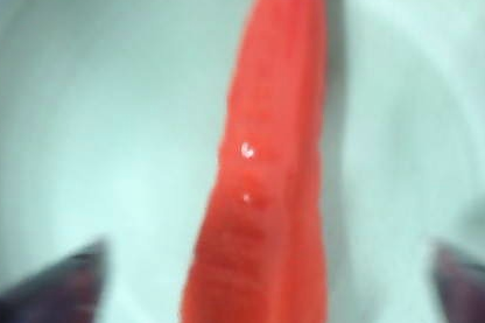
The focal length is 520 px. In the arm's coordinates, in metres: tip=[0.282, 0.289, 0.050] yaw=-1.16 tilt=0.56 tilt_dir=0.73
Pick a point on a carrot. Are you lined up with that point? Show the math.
Carrot: at (262, 199)
Going straight down, the gripper lands at: (271, 251)
Error right in the image ~ -0.002 m
Error up in the image ~ 0.013 m
Image right, in the arm's axes = (cos(yaw), sin(yaw)) = (cos(-1.16), sin(-1.16)) = (0.399, -0.917)
Image up, in the arm's axes = (-sin(yaw), cos(yaw)) = (0.917, 0.399)
Move = error right * image right + error up * image up = -0.002 * (0.399, -0.917) + 0.013 * (0.917, 0.399) = (0.011, 0.007) m
New position = tip + move = (0.282, 0.289) + (0.011, 0.007) = (0.293, 0.296) m
Distance to move = sqrt(0.011**2 + 0.007**2) = 0.013 m
Lined up (within 0.02 m)? 0.013 < 0.02, so yes
